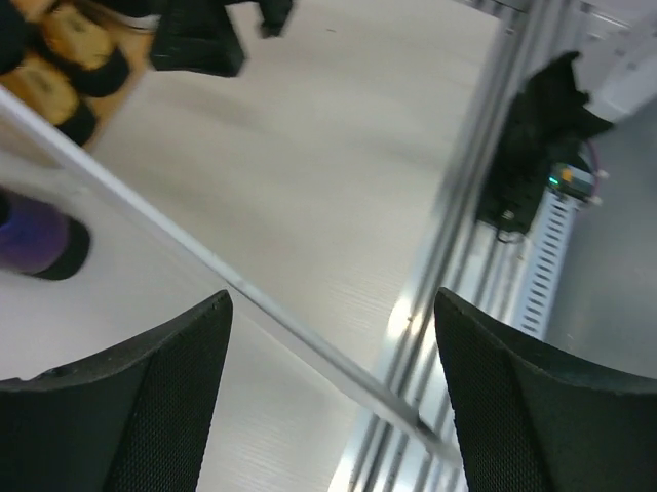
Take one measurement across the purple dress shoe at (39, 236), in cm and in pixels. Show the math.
Actual size ≈ 7.1 cm
Edge pixels: (30, 274), (48, 204)
Size in pixels = √((48 − 30)² + (274 − 204)²) = 72 px
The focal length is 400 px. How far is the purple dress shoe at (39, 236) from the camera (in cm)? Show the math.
Distance from the camera = focal length × actual size ÷ size in pixels = 400 × 7.1 ÷ 72 = 39.4 cm
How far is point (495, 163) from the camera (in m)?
0.51
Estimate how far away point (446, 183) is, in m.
0.50
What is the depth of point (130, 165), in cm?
47.3
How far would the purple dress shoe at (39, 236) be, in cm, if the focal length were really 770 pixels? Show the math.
Distance from the camera = focal length × actual size ÷ size in pixels = 770 × 7.1 ÷ 72 = 75.9 cm
